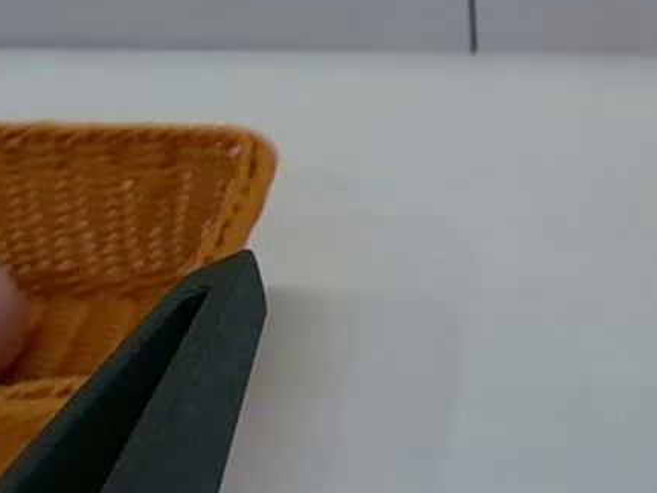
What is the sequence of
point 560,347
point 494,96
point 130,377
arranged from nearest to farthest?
point 130,377 → point 560,347 → point 494,96

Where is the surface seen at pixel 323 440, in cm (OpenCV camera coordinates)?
(-0.1, 7.9, 40.1)

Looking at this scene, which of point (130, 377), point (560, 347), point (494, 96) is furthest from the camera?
point (494, 96)

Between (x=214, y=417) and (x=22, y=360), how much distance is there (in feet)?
1.22

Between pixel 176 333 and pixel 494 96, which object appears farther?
pixel 494 96

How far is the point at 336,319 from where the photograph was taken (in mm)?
461

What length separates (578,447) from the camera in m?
0.38

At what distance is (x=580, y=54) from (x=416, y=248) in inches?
9.48

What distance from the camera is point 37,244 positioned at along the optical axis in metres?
0.49

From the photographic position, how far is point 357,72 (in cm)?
66.9

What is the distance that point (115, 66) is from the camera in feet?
2.29

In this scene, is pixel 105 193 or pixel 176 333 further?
pixel 105 193

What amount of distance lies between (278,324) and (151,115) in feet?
0.74

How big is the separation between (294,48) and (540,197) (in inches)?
9.39

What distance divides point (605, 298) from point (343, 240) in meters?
0.14

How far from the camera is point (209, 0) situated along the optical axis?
2.237ft

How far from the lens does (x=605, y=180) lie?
0.54 metres

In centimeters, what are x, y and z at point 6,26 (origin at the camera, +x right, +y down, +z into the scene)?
(-21.9, -15.0, 71.5)

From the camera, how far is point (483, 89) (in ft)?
2.08

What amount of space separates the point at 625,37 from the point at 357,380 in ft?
1.14

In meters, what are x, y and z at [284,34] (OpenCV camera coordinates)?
(-0.027, -0.141, 0.686)

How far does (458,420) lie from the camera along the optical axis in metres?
0.40

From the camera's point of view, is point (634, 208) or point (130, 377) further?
point (634, 208)
